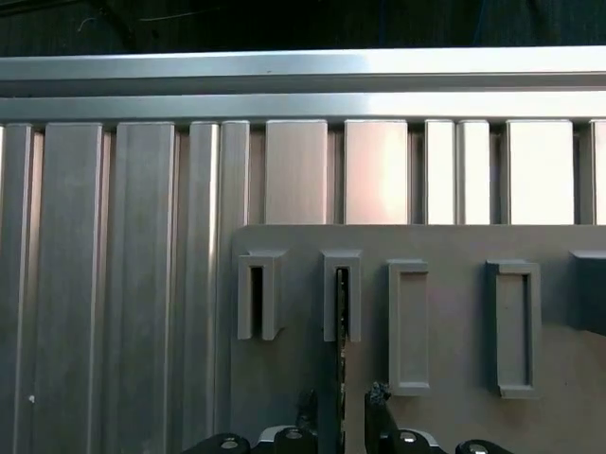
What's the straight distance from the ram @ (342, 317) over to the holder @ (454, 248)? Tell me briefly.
Around 6.4 centimetres.
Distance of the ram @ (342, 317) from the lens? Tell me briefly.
About 16.0 centimetres.
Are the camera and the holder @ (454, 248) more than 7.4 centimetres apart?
Yes
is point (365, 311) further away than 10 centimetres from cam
Yes
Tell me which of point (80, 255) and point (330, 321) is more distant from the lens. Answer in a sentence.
The farther one is point (80, 255).
